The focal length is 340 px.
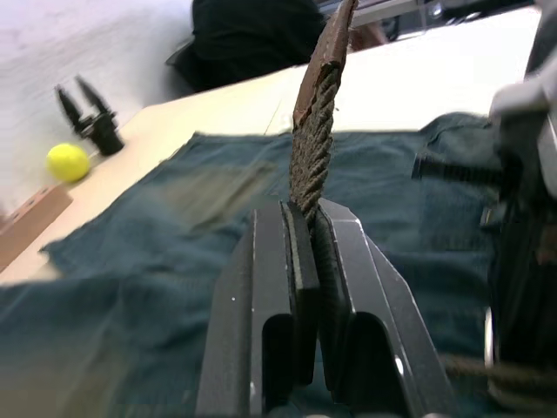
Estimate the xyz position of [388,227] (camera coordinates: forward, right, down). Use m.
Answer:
(0.261, 0.086, 0.016)

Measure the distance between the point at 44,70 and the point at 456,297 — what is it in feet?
2.502

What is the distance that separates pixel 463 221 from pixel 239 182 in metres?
0.237

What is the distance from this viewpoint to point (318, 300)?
0.064 meters

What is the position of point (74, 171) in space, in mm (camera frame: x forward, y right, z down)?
(575, -341, -60)

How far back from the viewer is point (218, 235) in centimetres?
32.2

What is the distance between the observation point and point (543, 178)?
105 mm

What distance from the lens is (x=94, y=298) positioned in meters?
0.282

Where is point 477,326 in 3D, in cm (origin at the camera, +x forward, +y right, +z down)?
(17.5, 10.5, 6.3)

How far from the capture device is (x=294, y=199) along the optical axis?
3.74 inches

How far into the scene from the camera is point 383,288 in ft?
0.207

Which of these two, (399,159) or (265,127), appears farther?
(265,127)

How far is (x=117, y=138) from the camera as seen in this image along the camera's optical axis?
2.125 feet

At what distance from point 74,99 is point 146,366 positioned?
62.7 cm

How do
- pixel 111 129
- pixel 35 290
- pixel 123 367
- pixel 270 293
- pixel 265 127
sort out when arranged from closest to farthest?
pixel 270 293
pixel 123 367
pixel 35 290
pixel 265 127
pixel 111 129

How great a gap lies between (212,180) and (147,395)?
255 mm

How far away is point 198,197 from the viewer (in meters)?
0.397

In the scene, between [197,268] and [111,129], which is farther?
[111,129]

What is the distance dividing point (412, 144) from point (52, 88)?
0.658m

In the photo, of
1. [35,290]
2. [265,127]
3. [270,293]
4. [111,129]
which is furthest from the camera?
[111,129]

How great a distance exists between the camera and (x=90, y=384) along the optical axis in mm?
232

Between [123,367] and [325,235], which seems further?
[123,367]

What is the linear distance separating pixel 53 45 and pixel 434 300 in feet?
2.613
